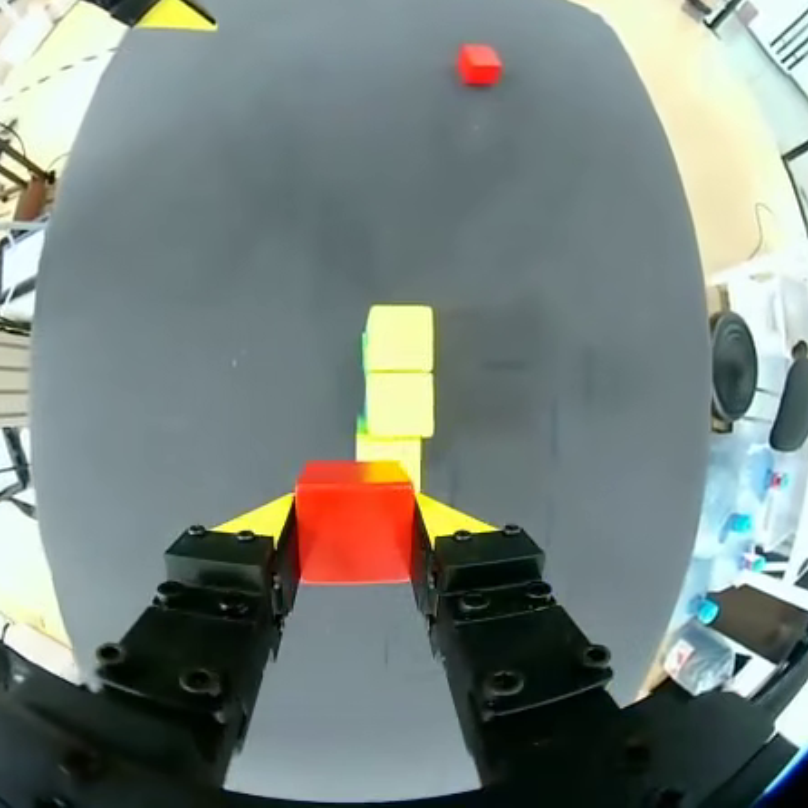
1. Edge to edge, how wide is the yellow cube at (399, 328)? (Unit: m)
0.032 meters
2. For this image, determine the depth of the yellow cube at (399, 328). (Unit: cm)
18.0 centimeters
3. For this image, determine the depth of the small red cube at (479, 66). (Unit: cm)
26.3 centimeters
